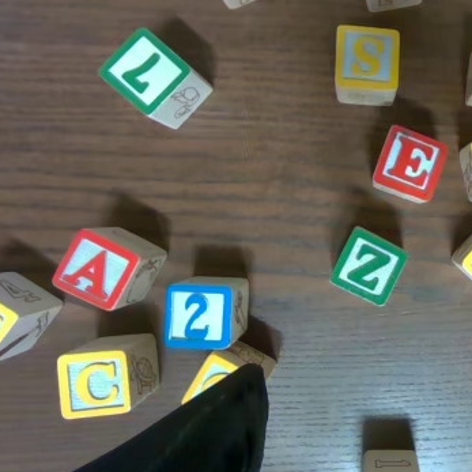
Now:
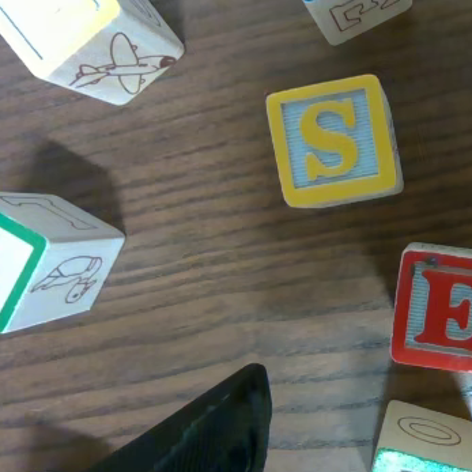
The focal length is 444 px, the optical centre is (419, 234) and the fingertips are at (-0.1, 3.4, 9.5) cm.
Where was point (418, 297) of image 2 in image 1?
[394, 151]
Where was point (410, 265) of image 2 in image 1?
[394, 133]
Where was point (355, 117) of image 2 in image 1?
[383, 50]
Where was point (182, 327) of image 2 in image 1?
[236, 154]
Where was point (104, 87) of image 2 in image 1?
out of view
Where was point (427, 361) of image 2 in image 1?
[391, 184]
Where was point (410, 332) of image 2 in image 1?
[386, 168]
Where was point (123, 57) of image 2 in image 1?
out of view
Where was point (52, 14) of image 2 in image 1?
out of view
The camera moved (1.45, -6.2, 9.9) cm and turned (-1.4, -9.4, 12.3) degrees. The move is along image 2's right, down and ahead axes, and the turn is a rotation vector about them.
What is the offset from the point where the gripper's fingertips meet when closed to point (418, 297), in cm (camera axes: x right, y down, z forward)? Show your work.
Same point in image 1: (394, 151)
Lens distortion: small
Without the rotation = (394, 151) rotated by (1.4, 9.4, -12.3) degrees = (448, 139)
Disparity in y = 139 - 297 = -158 px
Pixels from centre = 139 - 234 = -95 px
Depth = (focal length * move down - pixels from centre * move ahead) / disparity = (444 * (-6.2) - (-95) * 9.9) / (-158) = (-2752.8 - (-940.5)) / (-158) = -1812.3 / (-158) = 11.5 cm
Right of the camera = (x - centre x) * depth / focal length = (418 - 419) * 11.5 / 444 = 0.0 cm
Down from the camera = (y - centre y) * depth / focal length = (297 - 234) * 11.5 / 444 = 1.6 cm
Offset = (right, down, depth) - fingertips = (0.0, 1.6, 11.5) - (-0.1, 3.4, 9.5) = (0.1, -1.8, 2.0) cm
Between the fingers? no
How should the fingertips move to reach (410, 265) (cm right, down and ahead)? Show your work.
Same point in image 1: (394, 133)
Lens distortion: small
Without the rotation = (394, 133) rotated by (1.4, 9.4, -12.3) degrees = (444, 121)
Disparity in y = 121 - 265 = -144 px
Pixels from centre = 121 - 234 = -113 px
Depth = (focal length * move down - pixels from centre * move ahead) / disparity = (444 * (-6.2) - (-113) * 9.9) / (-144) = (-2752.8 - (-1118.7)) / (-144) = -1634.1 / (-144) = 11.3 cm
Right of the camera = (x - centre x) * depth / focal length = (410 - 419) * 11.3 / 444 = -0.2 cm
Down from the camera = (y - centre y) * depth / focal length = (265 - 234) * 11.3 / 444 = 0.8 cm
Offset = (right, down, depth) - fingertips = (-0.2, 0.8, 11.3) - (-0.1, 3.4, 9.5) = (-0.1, -2.6, 1.8) cm
Between the fingers? no
